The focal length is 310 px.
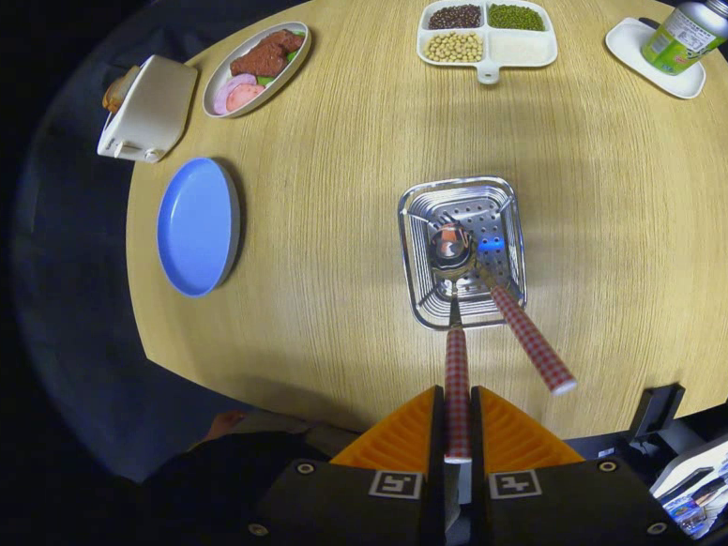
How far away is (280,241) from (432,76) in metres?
0.272

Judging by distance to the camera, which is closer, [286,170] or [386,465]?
[386,465]

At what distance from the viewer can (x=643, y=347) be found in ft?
0.712

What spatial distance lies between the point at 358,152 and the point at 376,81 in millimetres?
103

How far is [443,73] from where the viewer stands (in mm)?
255

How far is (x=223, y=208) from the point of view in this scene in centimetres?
37.9

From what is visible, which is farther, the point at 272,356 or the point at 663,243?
the point at 272,356

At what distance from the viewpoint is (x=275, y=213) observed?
359mm

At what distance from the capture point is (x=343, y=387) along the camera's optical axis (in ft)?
1.192

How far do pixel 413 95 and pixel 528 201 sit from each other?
0.178 meters

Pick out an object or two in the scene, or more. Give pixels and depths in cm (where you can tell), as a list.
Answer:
- white toaster (150,109)
- blue plate (197,225): 41.0 cm
- round wooden worktop (647,227): 19.9 cm
- fork (528,339): 12.9 cm
- green-labelled bottle (686,36)
- small white tray (629,40)

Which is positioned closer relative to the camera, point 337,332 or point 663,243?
point 663,243

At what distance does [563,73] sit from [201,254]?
522 millimetres

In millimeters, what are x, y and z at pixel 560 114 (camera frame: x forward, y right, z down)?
(215, 176, -181)

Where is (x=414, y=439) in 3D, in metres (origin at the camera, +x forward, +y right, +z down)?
(0.095, 0.013, 0.068)

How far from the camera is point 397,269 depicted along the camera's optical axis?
308mm

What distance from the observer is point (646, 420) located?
204 millimetres

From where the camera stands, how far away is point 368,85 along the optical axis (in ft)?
0.956
